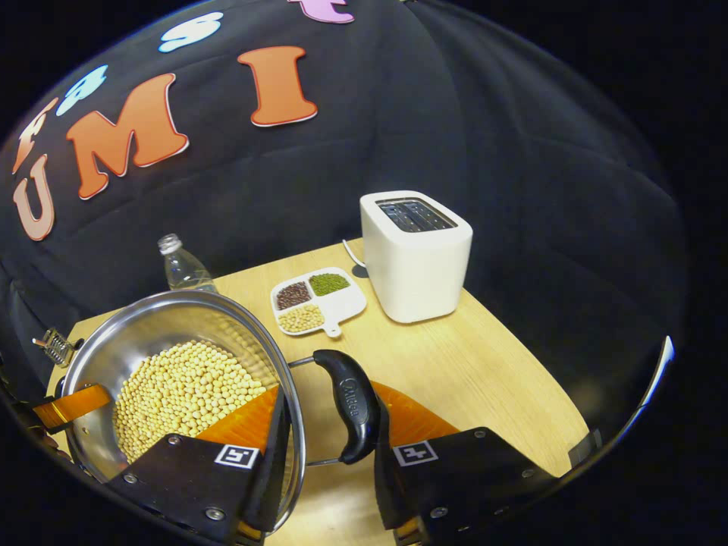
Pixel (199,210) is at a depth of 18 in.
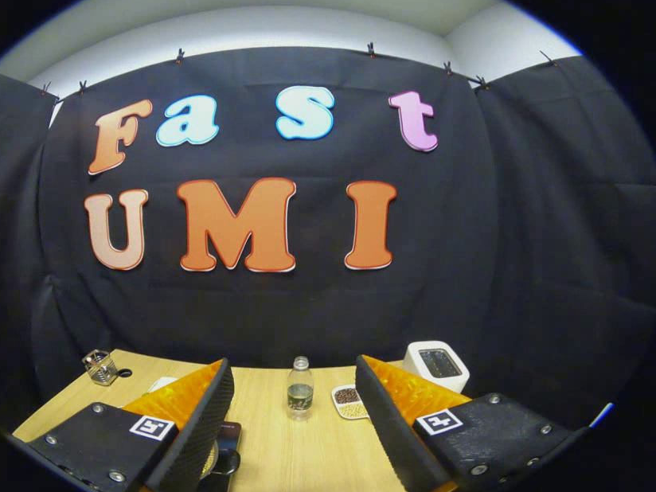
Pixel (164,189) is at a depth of 24 in.
